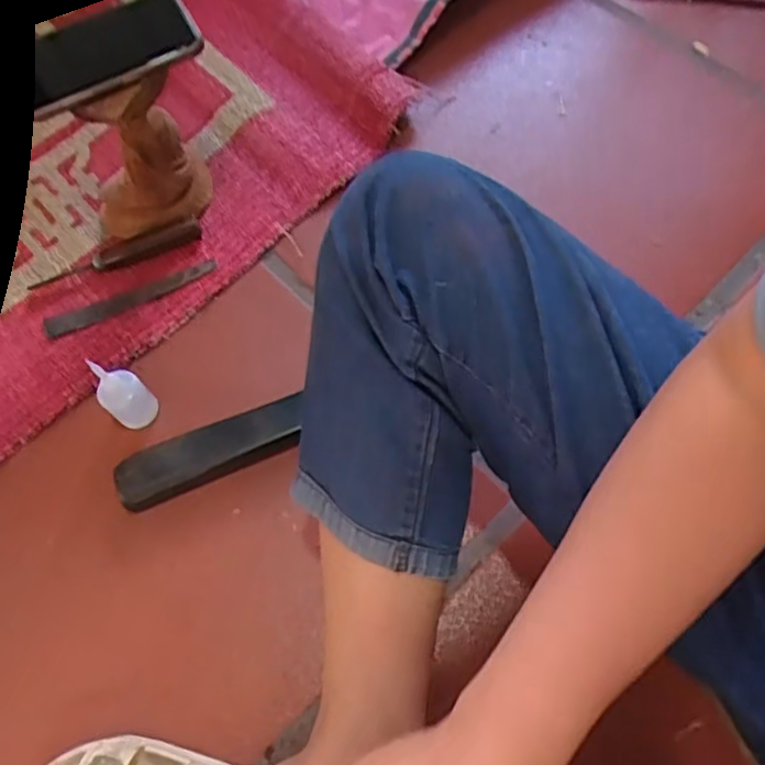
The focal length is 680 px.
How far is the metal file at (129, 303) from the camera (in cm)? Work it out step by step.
Edge pixels: (43, 330), (216, 268)
Real size ~ 17.4 cm
Size in the image = sqrt((216 - 43)**2 + (330 - 268)**2) = 184 px
Depth = focal length * real size / size in the image = 680 * 17.4 / 184 = 64.3 cm
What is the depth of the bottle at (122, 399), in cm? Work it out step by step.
Edge pixels: (85, 359), (150, 424)
Real size ~ 7.7 cm
Size in the image = sqrt((150 - 85)**2 + (424 - 359)**2) = 92 px
Depth = focal length * real size / size in the image = 680 * 7.7 / 92 = 56.9 cm
